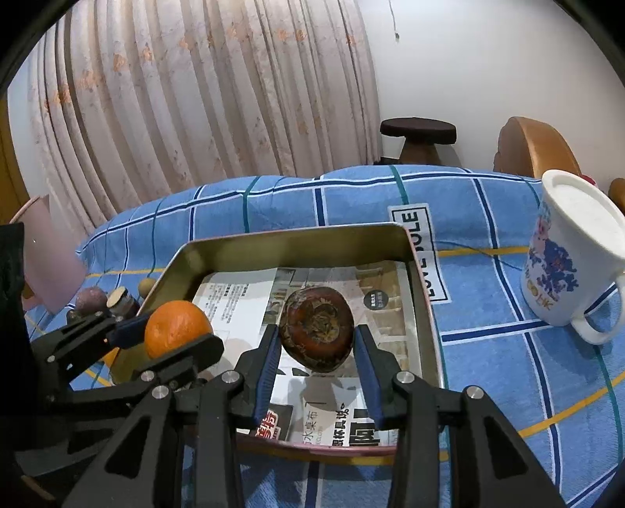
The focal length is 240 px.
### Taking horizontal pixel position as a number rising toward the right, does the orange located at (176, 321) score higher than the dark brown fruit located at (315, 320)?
no

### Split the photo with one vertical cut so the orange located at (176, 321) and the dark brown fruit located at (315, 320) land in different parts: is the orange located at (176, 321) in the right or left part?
left

